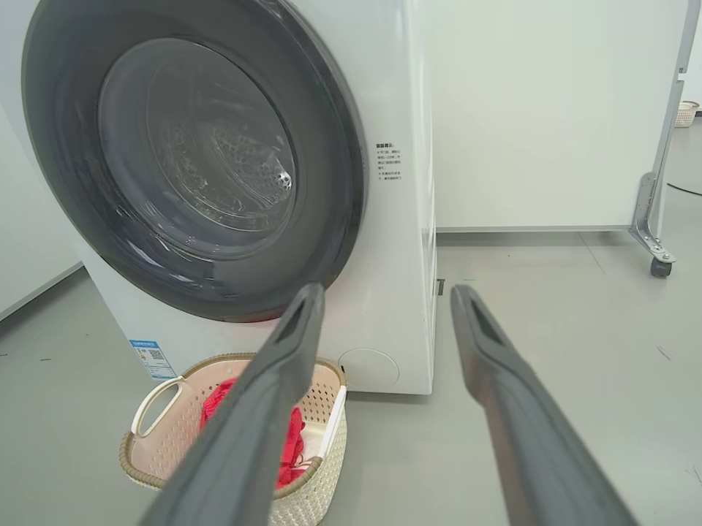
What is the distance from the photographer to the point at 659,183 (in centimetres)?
89.4

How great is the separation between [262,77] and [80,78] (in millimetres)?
255

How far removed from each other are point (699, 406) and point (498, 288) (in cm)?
47.2

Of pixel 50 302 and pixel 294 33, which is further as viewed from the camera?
pixel 50 302

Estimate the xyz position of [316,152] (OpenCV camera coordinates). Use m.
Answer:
(-0.039, -0.125, 0.418)

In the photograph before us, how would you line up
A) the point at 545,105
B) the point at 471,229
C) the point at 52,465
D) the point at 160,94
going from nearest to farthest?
1. the point at 160,94
2. the point at 52,465
3. the point at 545,105
4. the point at 471,229

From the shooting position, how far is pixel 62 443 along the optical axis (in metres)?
0.677

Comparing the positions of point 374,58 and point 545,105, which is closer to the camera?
point 374,58

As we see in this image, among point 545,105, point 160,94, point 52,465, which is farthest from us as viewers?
point 545,105

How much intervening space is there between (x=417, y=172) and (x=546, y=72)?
0.634 metres

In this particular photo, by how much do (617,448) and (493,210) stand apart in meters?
0.691

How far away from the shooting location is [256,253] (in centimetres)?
53.5

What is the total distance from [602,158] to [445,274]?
494mm

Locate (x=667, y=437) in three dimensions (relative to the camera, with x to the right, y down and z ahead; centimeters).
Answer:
(49.6, 27.4, 50.5)

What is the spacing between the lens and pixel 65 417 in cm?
73.7

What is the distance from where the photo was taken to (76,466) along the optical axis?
625mm

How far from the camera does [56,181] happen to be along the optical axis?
1.700ft

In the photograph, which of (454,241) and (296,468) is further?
(454,241)

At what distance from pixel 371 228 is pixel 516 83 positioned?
651 millimetres

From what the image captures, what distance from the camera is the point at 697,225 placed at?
3.500 ft

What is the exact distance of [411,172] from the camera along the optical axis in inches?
17.38

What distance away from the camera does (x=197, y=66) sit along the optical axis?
1.486ft

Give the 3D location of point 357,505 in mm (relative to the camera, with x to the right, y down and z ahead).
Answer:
(8, 352, 497)
